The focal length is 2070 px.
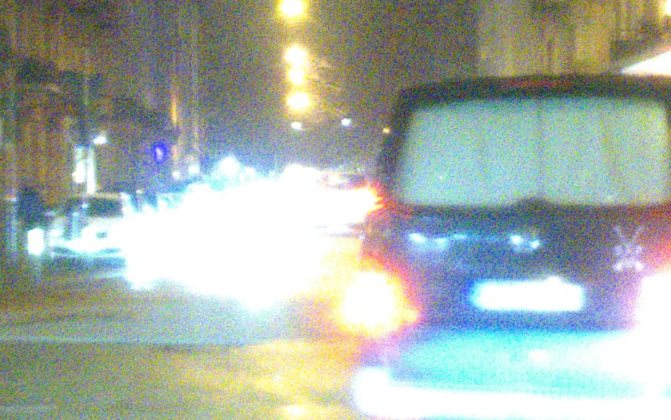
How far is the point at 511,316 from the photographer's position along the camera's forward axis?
931cm

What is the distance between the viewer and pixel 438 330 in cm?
938

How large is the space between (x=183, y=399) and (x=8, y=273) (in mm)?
19844

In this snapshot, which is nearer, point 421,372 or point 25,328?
point 421,372

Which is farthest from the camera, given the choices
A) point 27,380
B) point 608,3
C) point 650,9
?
point 608,3

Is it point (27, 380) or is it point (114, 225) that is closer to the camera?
point (27, 380)

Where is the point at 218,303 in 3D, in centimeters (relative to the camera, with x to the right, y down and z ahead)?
(-121, 96, 2139)

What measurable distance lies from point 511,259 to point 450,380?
0.61 m

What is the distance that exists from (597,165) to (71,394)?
5716mm

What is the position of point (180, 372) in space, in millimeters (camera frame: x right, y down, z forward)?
(-1139, 1186, 15250)

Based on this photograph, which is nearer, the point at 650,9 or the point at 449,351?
the point at 449,351

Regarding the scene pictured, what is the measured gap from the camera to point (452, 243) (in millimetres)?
9339

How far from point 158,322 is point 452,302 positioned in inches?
418

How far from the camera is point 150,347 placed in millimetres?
17850

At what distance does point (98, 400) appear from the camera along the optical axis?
13.7m

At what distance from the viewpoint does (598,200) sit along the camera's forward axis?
9.28 metres

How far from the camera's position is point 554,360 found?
9.26 metres

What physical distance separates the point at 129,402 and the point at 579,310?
16.6ft

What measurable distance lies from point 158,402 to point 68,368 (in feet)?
8.09

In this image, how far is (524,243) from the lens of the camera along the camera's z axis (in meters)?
9.32

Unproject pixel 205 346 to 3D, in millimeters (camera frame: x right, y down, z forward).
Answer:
(-1115, 1165, 17756)

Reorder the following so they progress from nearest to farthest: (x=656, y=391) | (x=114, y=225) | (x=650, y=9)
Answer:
(x=656, y=391), (x=114, y=225), (x=650, y=9)

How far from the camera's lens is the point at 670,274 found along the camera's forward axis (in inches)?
357
